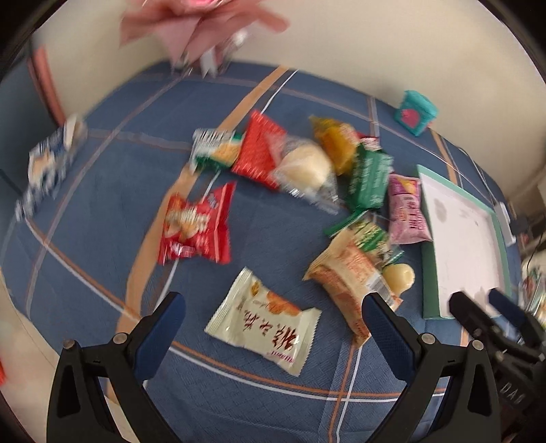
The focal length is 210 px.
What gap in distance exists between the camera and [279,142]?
9.04 inches

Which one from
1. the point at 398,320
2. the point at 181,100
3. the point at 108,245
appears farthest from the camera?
the point at 181,100

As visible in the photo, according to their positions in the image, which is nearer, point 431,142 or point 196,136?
point 196,136

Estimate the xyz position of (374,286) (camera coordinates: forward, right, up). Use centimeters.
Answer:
(16.8, 9.2, -4.7)

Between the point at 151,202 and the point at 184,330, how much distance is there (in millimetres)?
149

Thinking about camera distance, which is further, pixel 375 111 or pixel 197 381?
pixel 375 111

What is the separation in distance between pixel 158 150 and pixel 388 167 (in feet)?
1.000

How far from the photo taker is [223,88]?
1.105ft

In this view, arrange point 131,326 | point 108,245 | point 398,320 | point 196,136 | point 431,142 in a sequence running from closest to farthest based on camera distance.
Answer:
point 398,320
point 131,326
point 108,245
point 196,136
point 431,142

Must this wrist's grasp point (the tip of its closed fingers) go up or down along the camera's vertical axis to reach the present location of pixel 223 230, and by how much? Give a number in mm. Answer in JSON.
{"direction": "up", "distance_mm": 38}

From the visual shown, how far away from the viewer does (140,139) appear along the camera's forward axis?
25.9cm

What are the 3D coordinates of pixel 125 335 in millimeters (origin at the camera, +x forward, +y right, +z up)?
(62, -59, -41)

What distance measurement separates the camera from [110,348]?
0.053 m

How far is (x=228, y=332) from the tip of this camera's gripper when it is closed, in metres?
0.069

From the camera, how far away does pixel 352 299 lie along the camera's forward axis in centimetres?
16.4

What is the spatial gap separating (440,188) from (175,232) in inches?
16.27

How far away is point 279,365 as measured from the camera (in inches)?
6.15

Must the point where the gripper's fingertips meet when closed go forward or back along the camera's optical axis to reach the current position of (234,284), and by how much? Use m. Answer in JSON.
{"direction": "forward", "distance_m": 0.049}

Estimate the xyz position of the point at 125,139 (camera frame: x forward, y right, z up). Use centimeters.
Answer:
(25.8, -24.2, 15.7)

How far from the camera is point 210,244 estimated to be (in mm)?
170

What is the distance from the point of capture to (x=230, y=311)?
0.170 m

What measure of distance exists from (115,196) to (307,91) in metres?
0.403

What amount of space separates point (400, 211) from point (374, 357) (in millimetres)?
171

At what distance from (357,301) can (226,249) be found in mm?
121

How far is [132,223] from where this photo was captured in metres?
0.202

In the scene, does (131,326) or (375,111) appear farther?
(375,111)

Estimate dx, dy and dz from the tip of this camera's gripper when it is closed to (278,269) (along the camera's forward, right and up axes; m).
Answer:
(0.074, 0.007, 0.000)
